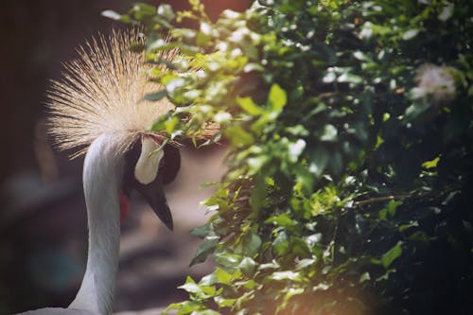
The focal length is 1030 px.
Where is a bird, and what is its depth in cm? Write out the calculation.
Location: (109, 151)
Edges: (103, 313), (114, 32)
Size in pixels = √((114 - 103)² + (313 - 32)²) = 281 px
True size ≈ 27.0 cm
Distance from the camera = focal length × true size / size in pixels = 1030 × 27.0 / 281 = 99.0 cm
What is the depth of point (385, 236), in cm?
77.2
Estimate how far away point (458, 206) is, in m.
0.758
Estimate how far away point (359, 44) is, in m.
0.761
